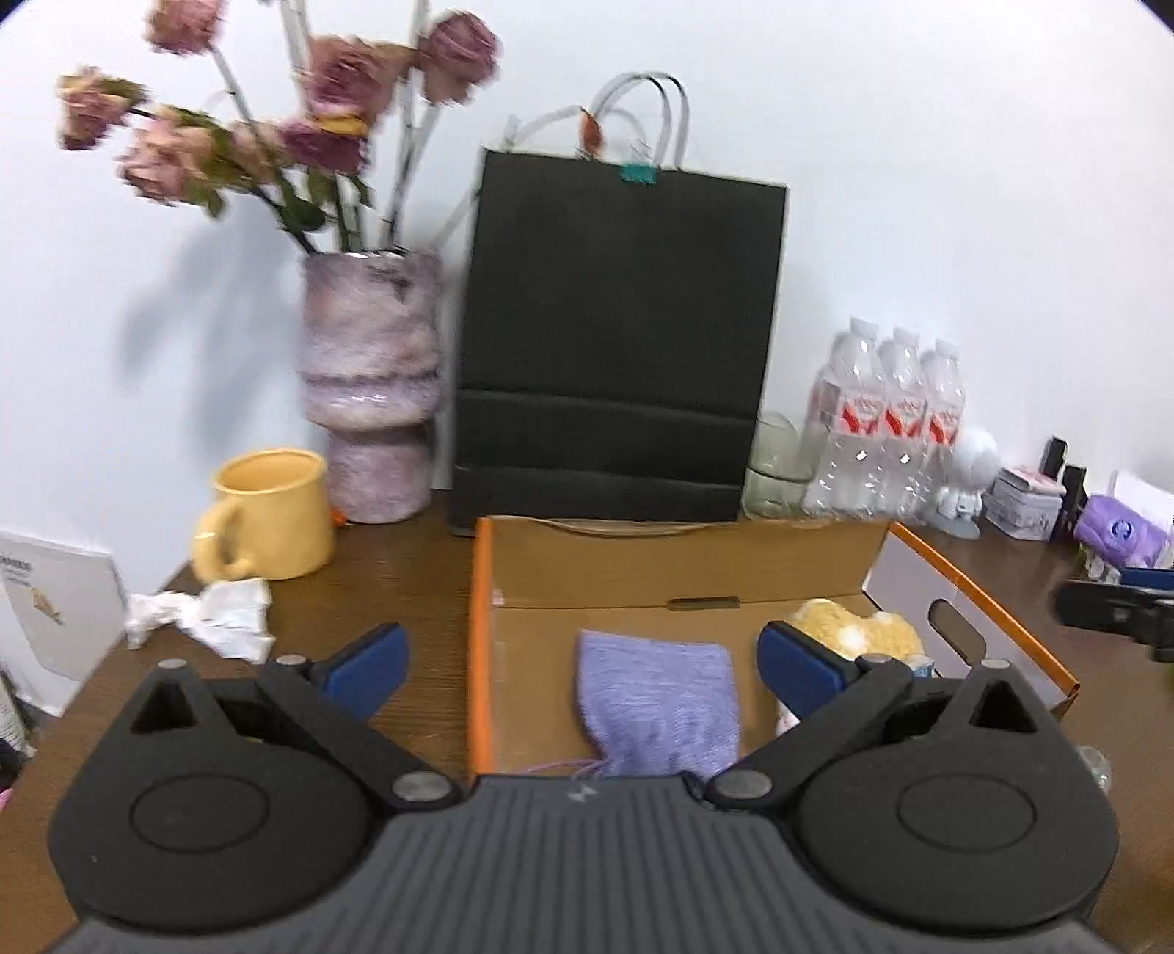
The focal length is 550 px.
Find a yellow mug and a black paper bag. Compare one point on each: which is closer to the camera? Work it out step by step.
Yellow mug: pixel (268, 514), depth ≈ 35.1 cm
Black paper bag: pixel (617, 338), depth ≈ 42.6 cm
Compare the depths: 35.1 < 42.6
Closer to the camera: yellow mug
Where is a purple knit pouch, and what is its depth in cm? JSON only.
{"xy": [657, 705], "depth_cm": 27.4}
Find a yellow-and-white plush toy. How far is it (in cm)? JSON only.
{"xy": [863, 628], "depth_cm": 28.9}
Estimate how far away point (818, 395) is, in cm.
55.5
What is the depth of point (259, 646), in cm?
29.0
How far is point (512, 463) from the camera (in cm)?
45.7
